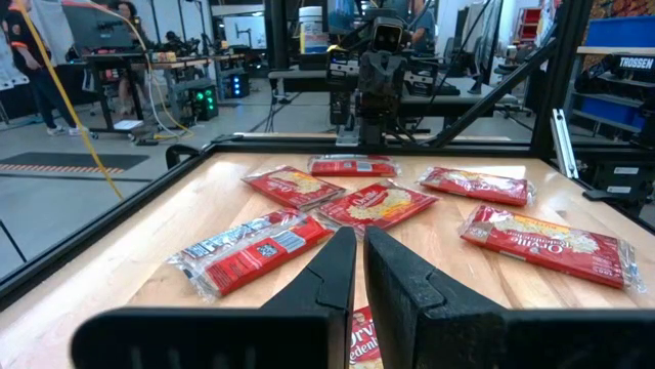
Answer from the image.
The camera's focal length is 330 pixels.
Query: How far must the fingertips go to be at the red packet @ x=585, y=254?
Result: 38.4 centimetres in a straight line.
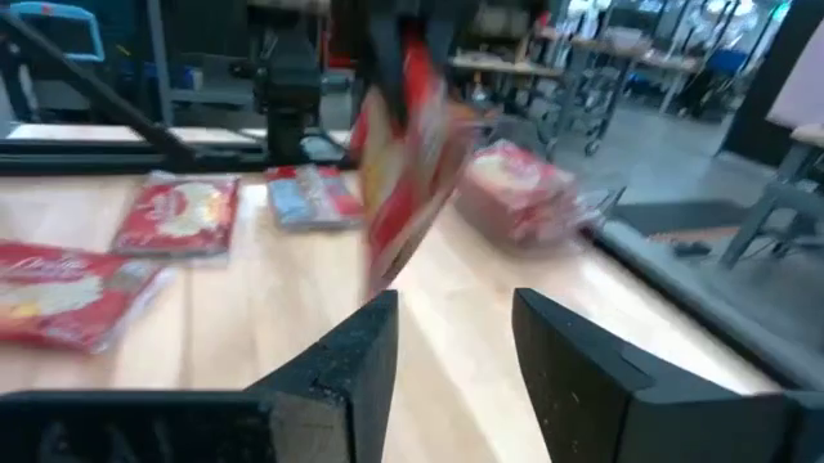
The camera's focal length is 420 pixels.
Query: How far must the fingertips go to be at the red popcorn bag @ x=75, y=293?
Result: 35.4 centimetres in a straight line.
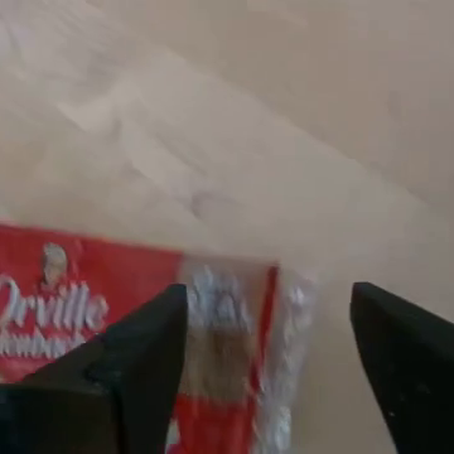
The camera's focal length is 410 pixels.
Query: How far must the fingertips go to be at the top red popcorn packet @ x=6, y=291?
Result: 9.6 centimetres in a straight line.
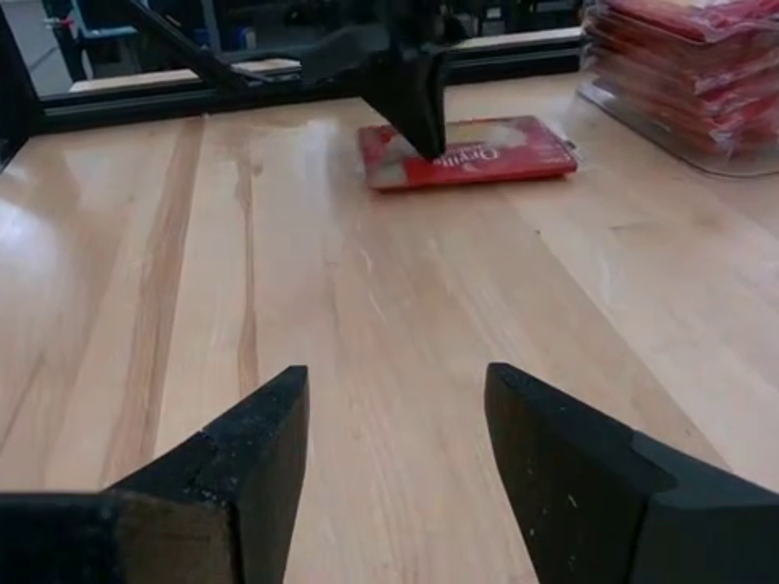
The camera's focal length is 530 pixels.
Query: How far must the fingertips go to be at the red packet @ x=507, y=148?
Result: 35.8 centimetres in a straight line.
